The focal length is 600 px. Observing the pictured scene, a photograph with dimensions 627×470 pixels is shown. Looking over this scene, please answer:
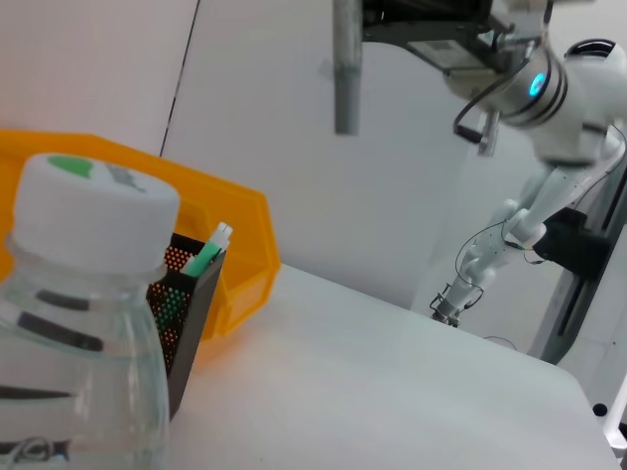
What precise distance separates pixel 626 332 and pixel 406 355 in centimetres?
151.6

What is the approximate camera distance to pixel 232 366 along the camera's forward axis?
46.8cm

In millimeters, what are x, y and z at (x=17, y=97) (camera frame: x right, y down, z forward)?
(-264, -123, 543)

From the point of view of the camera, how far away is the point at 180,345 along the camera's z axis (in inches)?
12.48

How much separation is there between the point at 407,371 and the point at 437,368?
4.8 centimetres

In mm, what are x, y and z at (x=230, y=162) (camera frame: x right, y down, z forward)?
(-114, -101, 834)

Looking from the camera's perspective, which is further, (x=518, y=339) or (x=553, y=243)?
(x=518, y=339)

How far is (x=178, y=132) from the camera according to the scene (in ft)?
2.758

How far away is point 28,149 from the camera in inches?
17.14

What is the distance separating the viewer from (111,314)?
0.413ft

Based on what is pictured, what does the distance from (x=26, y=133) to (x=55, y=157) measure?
0.397 meters

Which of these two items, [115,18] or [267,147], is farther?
[267,147]

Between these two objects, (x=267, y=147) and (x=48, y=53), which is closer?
(x=48, y=53)

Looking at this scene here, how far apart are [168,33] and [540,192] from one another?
1.381 meters

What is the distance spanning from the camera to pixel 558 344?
1.949 m

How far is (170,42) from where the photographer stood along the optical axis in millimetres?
769

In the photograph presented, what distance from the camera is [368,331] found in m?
0.644

